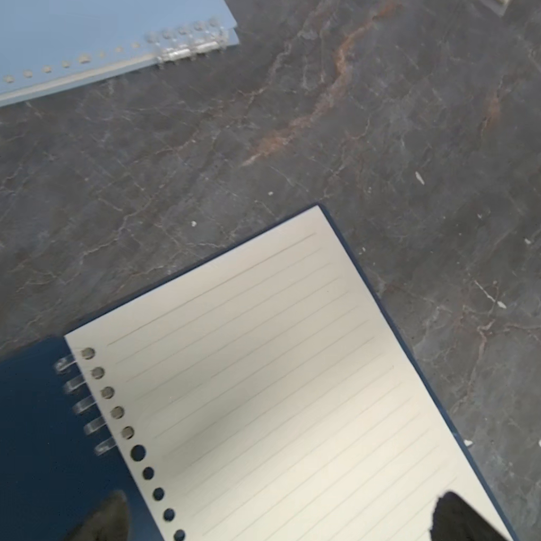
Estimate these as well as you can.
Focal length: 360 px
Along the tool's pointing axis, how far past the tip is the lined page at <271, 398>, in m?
0.078 meters more.

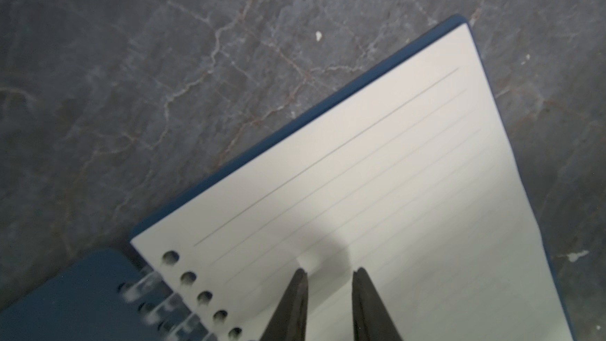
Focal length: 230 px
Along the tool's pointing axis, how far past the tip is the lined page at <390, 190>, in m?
0.019 meters more.

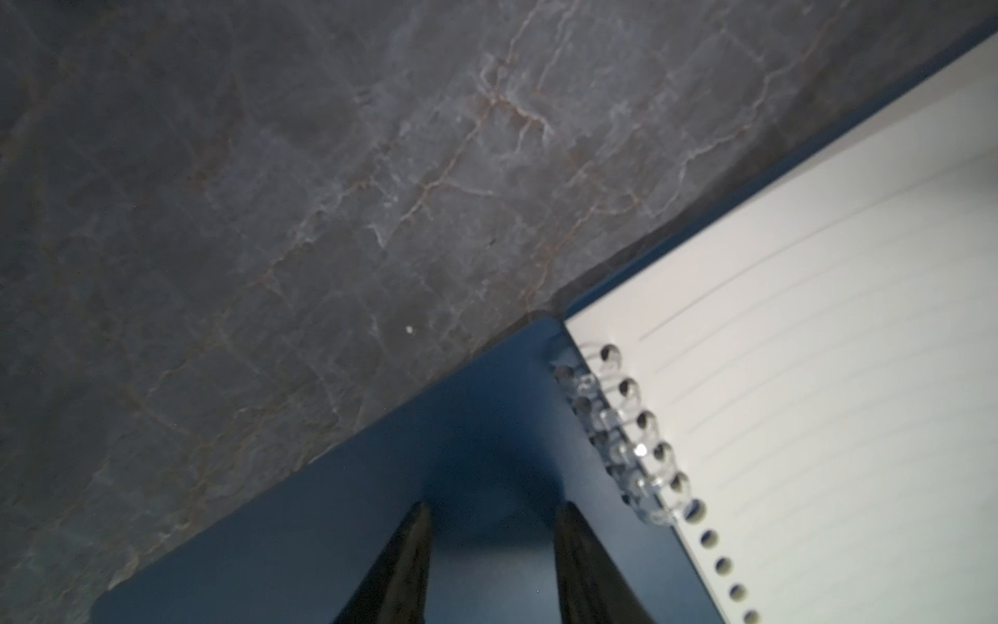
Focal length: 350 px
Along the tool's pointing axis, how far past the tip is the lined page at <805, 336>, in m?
0.020 meters more.

